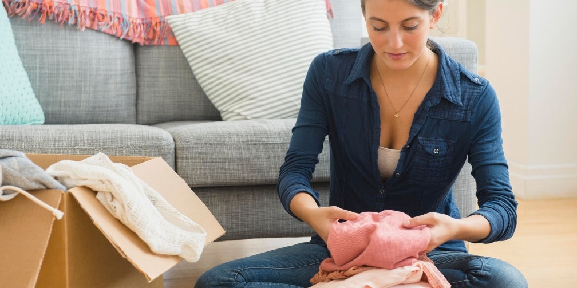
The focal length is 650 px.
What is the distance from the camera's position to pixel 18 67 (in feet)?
6.39

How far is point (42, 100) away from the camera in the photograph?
2.06m

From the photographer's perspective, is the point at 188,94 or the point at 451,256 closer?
the point at 451,256

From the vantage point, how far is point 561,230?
7.52 feet

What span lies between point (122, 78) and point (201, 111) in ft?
0.93

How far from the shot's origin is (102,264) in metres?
1.00

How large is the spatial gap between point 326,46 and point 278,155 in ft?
1.97

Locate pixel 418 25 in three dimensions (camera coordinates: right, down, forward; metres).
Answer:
(0.24, -0.22, 1.22)

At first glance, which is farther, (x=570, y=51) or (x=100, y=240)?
(x=570, y=51)

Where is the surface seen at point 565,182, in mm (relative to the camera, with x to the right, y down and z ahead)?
(1210, 170, 2855)

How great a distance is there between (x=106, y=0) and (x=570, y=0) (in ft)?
6.32

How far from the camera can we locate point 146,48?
220 cm

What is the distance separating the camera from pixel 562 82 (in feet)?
9.32

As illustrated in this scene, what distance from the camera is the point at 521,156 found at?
2918 mm

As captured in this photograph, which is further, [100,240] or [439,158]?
[439,158]

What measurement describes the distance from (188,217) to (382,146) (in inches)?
17.5

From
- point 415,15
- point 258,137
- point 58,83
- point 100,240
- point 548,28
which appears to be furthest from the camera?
point 548,28

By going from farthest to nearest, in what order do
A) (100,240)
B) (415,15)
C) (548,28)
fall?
(548,28)
(415,15)
(100,240)

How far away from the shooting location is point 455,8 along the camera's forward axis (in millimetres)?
4876

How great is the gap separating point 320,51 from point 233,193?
65cm

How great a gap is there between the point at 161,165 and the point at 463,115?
598mm

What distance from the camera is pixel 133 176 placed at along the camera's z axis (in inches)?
40.2

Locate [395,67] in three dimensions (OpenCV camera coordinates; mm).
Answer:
(210, -150, 1273)
